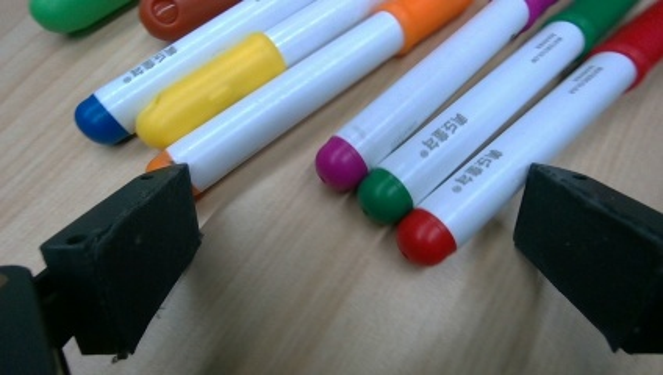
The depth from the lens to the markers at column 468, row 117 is 9.6 cm.
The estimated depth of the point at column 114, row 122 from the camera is 9.9 cm.
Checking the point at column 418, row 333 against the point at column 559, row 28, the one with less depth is the point at column 418, row 333.
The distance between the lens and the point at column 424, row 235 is 8.4 cm.
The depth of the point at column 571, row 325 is 8.7 cm.
